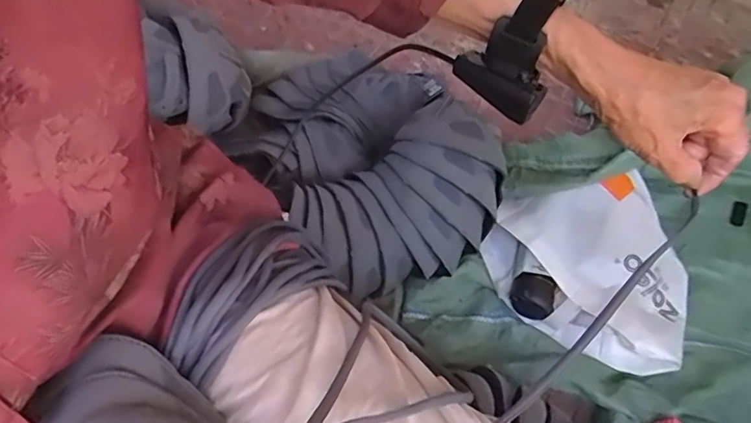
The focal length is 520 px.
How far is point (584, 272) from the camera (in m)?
0.703
